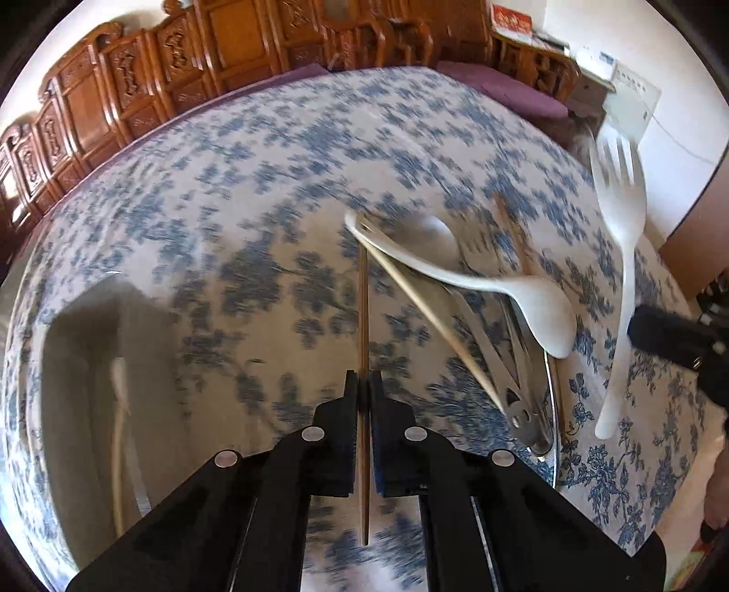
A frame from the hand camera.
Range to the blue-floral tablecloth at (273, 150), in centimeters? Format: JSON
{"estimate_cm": 26.9}

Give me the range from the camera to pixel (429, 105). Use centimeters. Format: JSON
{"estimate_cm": 32.3}

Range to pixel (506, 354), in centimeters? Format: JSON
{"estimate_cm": 15.5}

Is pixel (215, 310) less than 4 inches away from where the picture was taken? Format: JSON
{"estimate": false}

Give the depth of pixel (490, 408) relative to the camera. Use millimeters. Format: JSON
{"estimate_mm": 141}

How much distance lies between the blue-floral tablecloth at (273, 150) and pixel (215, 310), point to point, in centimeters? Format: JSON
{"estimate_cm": 20.3}

